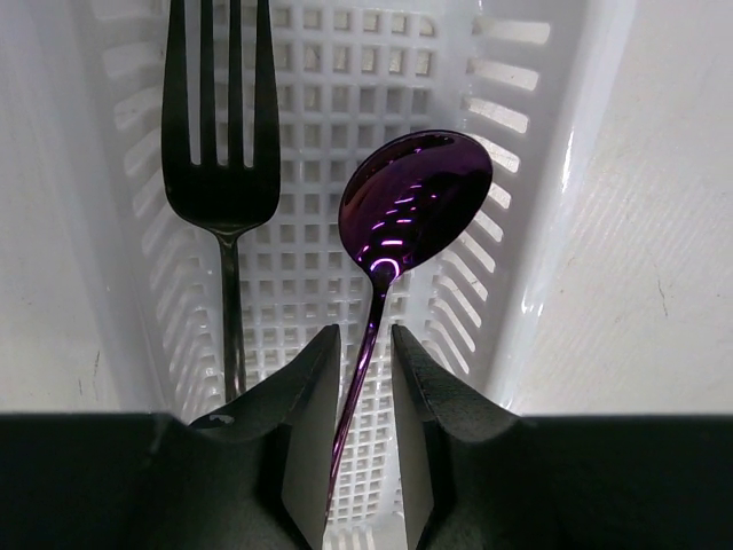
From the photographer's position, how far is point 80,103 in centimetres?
8.4

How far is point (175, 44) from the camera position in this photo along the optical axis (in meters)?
0.101

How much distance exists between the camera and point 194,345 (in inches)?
6.02

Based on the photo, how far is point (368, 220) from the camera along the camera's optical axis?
12.6 cm

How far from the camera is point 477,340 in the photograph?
0.152 metres

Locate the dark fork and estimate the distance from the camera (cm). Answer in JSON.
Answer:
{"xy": [222, 193], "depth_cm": 11.3}

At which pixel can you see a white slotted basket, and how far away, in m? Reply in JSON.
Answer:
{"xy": [540, 172], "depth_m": 0.114}

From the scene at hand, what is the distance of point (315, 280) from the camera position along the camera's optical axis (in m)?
0.150

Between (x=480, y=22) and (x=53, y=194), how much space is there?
0.125 m

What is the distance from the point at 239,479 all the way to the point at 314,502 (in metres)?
0.056

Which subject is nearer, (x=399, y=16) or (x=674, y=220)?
(x=399, y=16)

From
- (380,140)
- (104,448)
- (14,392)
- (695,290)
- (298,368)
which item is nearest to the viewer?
(104,448)

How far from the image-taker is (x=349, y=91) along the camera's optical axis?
0.400 feet

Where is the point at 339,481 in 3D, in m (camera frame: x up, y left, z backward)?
(-0.093, 0.014, -0.209)

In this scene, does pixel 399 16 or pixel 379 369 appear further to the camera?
pixel 379 369

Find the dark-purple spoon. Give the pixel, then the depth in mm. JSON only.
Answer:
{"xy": [416, 202], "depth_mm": 125}

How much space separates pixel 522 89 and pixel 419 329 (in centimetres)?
9.0

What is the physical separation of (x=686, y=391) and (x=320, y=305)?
0.637 ft

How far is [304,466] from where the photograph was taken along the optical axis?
84 mm

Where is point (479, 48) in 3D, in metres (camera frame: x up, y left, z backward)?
(0.064, -0.030, -0.122)
